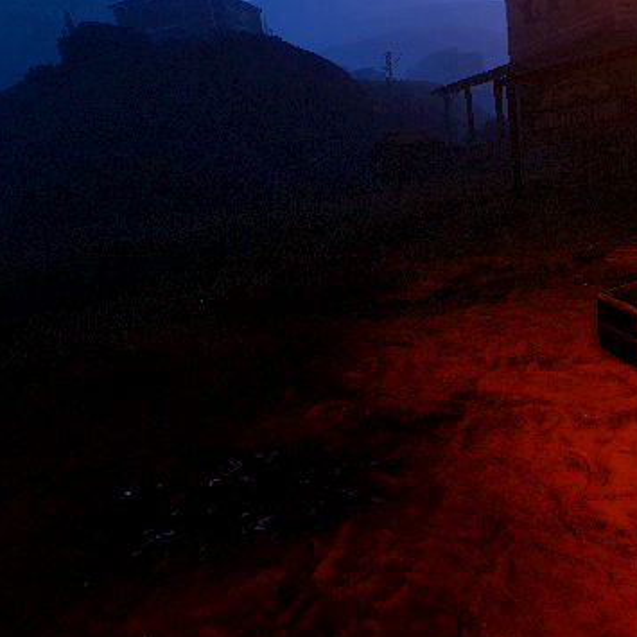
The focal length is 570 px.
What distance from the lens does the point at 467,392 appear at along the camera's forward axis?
10.9ft

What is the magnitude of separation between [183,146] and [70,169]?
5338 mm

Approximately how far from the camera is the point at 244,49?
33.1 m

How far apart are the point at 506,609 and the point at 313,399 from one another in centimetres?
212

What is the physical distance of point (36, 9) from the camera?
242 ft

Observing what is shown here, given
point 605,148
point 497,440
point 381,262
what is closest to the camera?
point 497,440

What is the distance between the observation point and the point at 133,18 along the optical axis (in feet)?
161

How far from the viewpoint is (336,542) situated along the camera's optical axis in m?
2.19

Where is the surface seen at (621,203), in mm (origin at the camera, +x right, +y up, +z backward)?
(4639, 1743, -8363)

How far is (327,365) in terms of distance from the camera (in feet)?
14.0

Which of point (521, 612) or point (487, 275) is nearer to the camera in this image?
point (521, 612)

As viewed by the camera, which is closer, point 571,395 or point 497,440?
point 497,440

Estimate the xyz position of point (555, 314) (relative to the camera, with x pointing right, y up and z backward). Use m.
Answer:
(1.87, 0.03, -4.32)

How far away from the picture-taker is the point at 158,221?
860 inches

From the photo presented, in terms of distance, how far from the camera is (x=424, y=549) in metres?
2.04

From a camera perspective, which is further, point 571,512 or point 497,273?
point 497,273

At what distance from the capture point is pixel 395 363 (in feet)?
13.1

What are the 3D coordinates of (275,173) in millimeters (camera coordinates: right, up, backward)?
(-1758, 6593, -27899)

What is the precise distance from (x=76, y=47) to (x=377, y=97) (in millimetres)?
17564

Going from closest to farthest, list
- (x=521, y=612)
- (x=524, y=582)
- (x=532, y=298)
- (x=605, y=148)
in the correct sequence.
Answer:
(x=521, y=612), (x=524, y=582), (x=532, y=298), (x=605, y=148)

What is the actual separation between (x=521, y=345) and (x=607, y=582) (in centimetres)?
225

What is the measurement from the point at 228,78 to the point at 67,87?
7981mm

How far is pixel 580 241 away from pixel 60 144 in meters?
27.6
